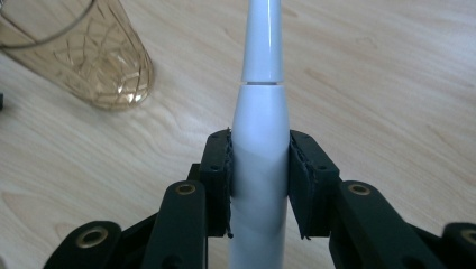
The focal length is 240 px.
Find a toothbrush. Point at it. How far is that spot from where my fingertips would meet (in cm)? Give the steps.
Where the fingertips would meet: pixel (256, 148), depth ≈ 11.2 cm
Toothbrush: pixel (259, 131), depth ≈ 8.7 cm
Ahead = object depth − fingertip depth = 8.7 − 11.2 = -2.5 cm
Right of the fingertips ≈ -0.1 cm
Down from the fingertips ≈ -0.7 cm
Total distance = √(ahead² + right² + down²) = √((-2.5)² + (-0.1)² + (-0.7)²) = 2.6 cm
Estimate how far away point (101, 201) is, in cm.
20.2
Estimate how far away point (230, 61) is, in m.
0.24
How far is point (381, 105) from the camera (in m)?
0.22
